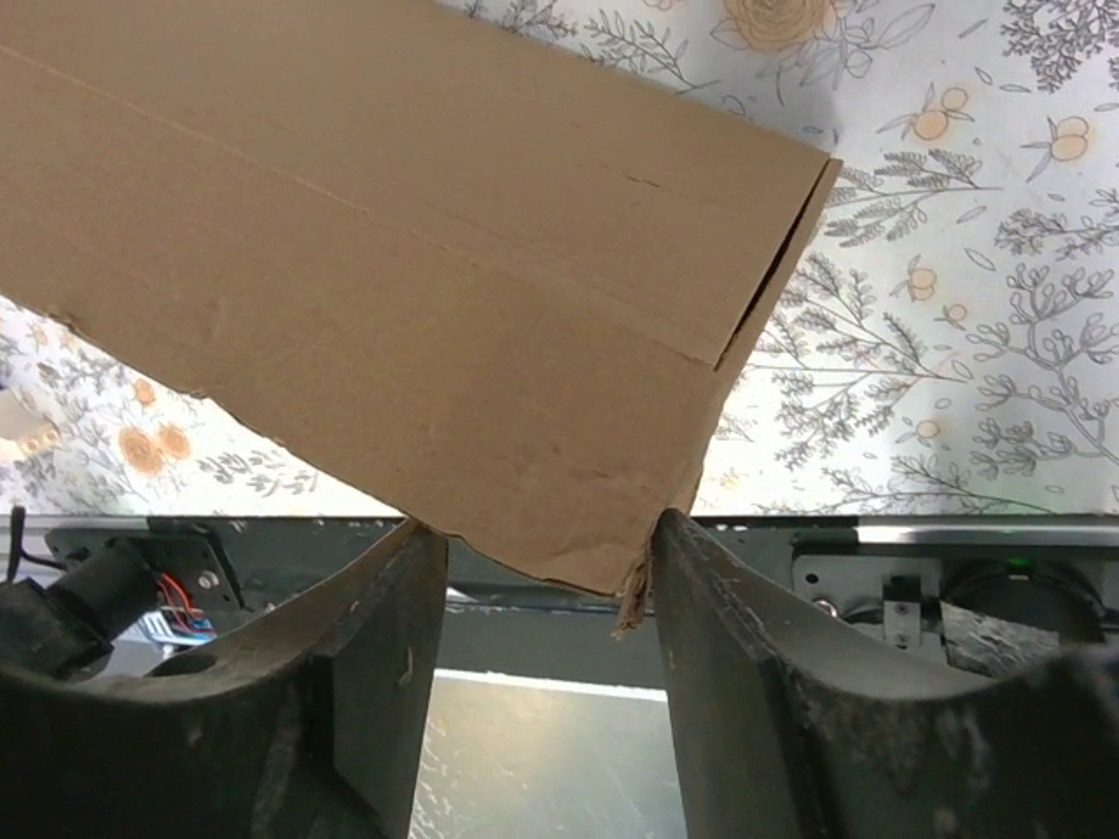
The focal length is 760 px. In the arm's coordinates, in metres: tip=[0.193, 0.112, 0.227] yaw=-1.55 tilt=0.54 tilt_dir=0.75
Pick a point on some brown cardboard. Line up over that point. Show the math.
Brown cardboard: at (417, 236)
Going straight down, the gripper lands at: (546, 520)
Offset right in the picture: about -0.048 m
Offset up in the picture: about 0.044 m
Picture right, in the arm's axes = (cos(yaw), sin(yaw)) = (cos(-1.55), sin(-1.55)) = (0.021, -1.000)
Picture up, in the arm's axes = (-sin(yaw), cos(yaw)) = (1.000, 0.021)
Move = offset right * picture right + offset up * picture up = -0.048 * (0.021, -1.000) + 0.044 * (1.000, 0.021) = (0.043, 0.049) m
Target = tip + move = (0.193, 0.112) + (0.043, 0.049) = (0.236, 0.161) m
Length of the move = sqrt(0.043^2 + 0.049^2) = 0.065 m
Already lined up (within 0.02 m)? 0.065 >= 0.02, so no
